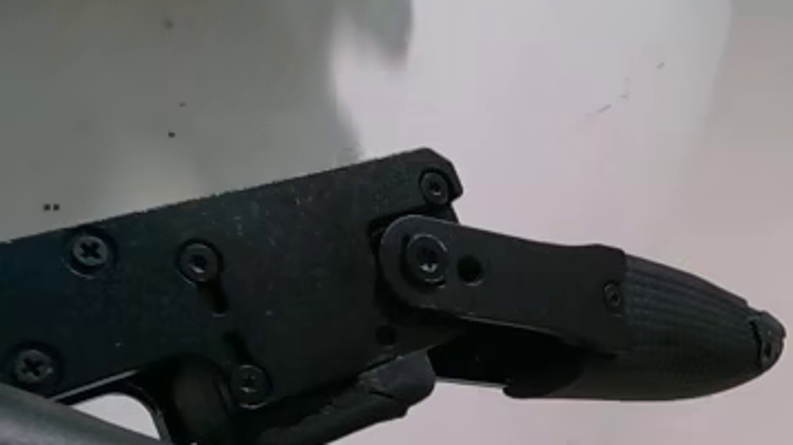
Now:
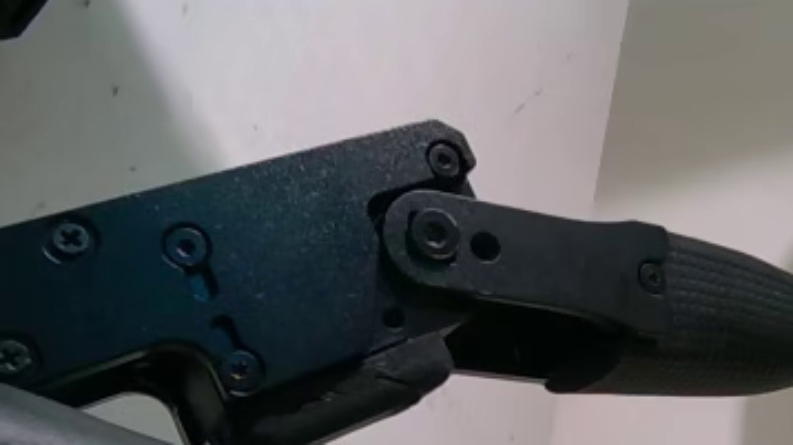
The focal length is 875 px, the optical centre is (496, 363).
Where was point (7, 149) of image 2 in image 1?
[50, 62]
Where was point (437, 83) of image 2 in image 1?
[514, 67]
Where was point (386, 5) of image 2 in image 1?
out of view
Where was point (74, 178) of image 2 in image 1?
[118, 101]
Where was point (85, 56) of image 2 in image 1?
out of view
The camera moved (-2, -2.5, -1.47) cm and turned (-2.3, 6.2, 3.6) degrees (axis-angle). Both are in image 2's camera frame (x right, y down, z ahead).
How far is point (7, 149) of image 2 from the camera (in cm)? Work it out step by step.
Same point in image 1: (50, 62)
Lens distortion: small
Corrected for the turn = (50, 62) rotated by (2.3, -6.2, -3.6) degrees = (-106, 35)
Shift in y = 35 − 149 = -114 px
Pixels from centre = 35 − 363 = -328 px
Depth = (focal length × move down − pixels from centre × move ahead) ÷ shift = (875 × (-2.5) − (-328) × (-1.47)) ÷ (-114) = (-2187.5 − 482.16) ÷ (-114) = -2669.66 ÷ (-114) = 23.4 cm
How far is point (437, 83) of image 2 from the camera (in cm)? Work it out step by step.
Same point in image 1: (514, 67)
Lens distortion: small
Corrected for the turn = (514, 67) rotated by (2.3, -6.2, -3.6) degrees = (399, 28)
Shift in y = 28 − 83 = -55 px
Pixels from centre = 28 − 363 = -335 px
Depth = (focal length × move down − pixels from centre × move ahead) ÷ shift = (875 × (-2.5) − (-335) × (-1.47)) ÷ (-55) = (-2187.5 − 492.45) ÷ (-55) = -2679.95 ÷ (-55) = 48.7 cm
